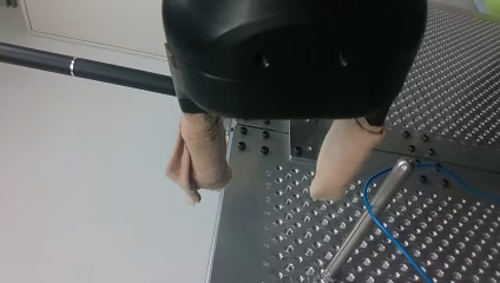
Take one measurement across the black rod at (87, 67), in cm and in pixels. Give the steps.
Physical span ~ 2.9 cm
Edge pixels: (85, 78), (89, 60)
Span in the image = sqrt((89 - 85)**2 + (78 - 60)**2) = 18 px
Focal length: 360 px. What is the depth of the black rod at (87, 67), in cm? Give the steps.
Distance from the camera = focal length * physical span / span in the image = 360 * 2.9 / 18 = 58.0 cm
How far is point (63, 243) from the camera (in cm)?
110.3
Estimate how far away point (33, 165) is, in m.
1.281
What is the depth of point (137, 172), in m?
1.351
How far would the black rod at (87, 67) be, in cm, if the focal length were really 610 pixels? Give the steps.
Distance from the camera = focal length * physical span / span in the image = 610 * 2.9 / 18 = 98.3 cm
